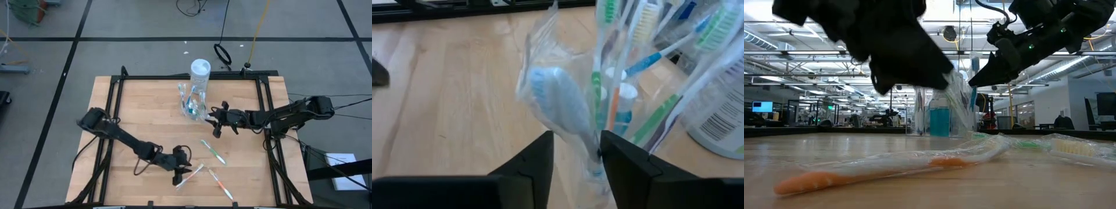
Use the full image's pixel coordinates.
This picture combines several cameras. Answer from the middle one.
Between the spot at pixel [700, 126] and the spot at pixel [385, 174], which is at greater depth? -> Comparing the spot at pixel [700, 126] with the spot at pixel [385, 174], the object at greater depth is the spot at pixel [700, 126].
What's the straight distance from the spot at pixel [697, 163] over to the spot at pixel [398, 74]? Report lengths in cm. No need to be exact. -> Between the spot at pixel [697, 163] and the spot at pixel [398, 74], the distance is 48 cm.
Which one's further back, the spot at pixel [391, 83] or the spot at pixel [457, 132]? -> Given the spot at pixel [391, 83] and the spot at pixel [457, 132], the farther one from the lens is the spot at pixel [391, 83].
Which is the closer of the two, the spot at pixel [697, 163] or the spot at pixel [531, 13]? -> Checking the spot at pixel [697, 163] against the spot at pixel [531, 13], the one with less depth is the spot at pixel [697, 163].
Tell me if the spot at pixel [398, 74] is beyond 80 cm from the camera. (Y/N) -> N
How far is the spot at pixel [700, 126] located from the spot at pixel [457, 132]? Report lengths in cm. No need to be exact. -> The spot at pixel [700, 126] and the spot at pixel [457, 132] sit about 32 cm from each other.
Quick check: how far is the spot at pixel [391, 83] from the spot at pixel [531, 13]? Report lengths in cm. No need to be exact. -> The segment joining the spot at pixel [391, 83] and the spot at pixel [531, 13] has a length of 37 cm.
